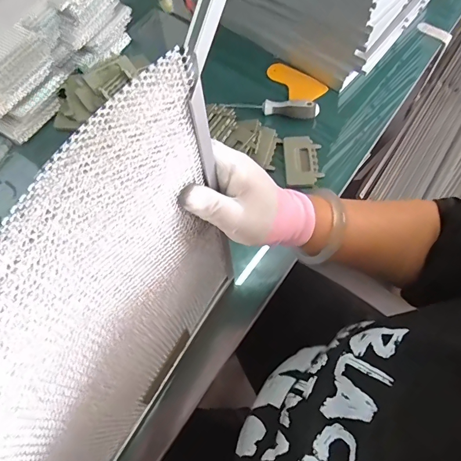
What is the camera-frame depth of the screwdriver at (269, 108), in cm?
61.3
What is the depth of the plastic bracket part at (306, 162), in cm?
58.3
